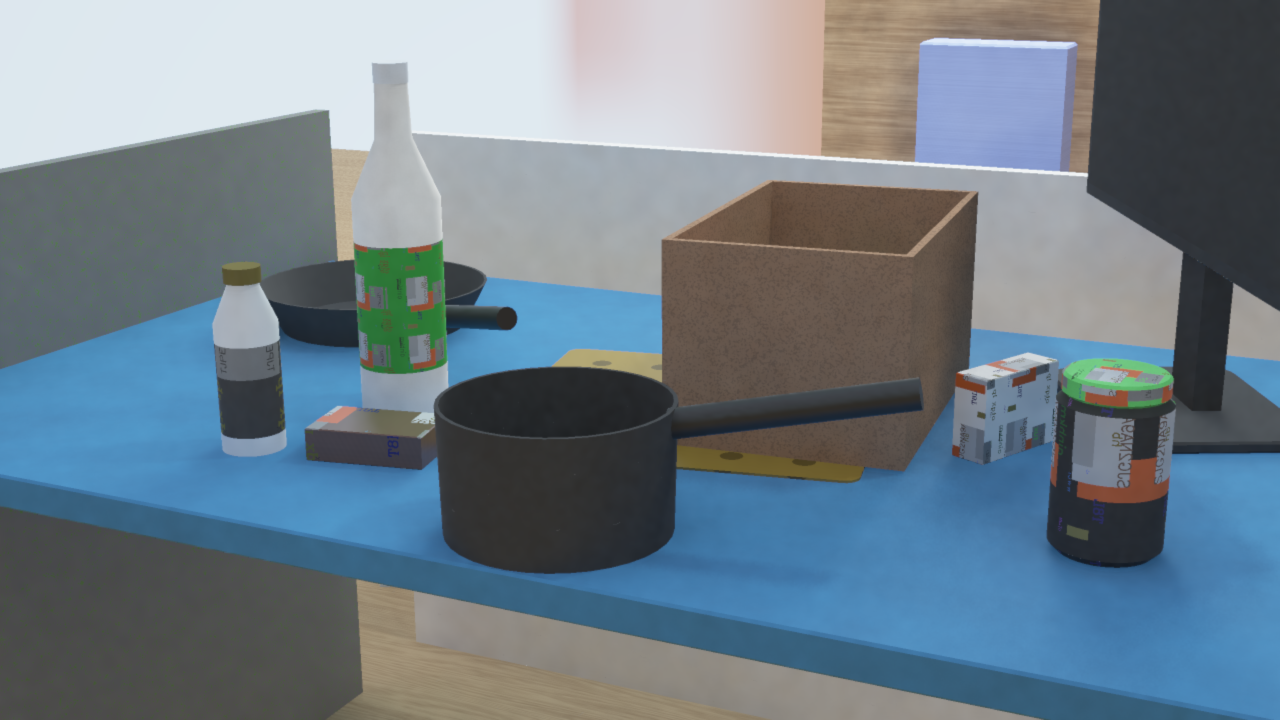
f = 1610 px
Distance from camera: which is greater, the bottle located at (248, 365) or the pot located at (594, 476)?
The bottle
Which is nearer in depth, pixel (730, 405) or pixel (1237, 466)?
Pixel (730, 405)
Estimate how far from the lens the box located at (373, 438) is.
127 cm
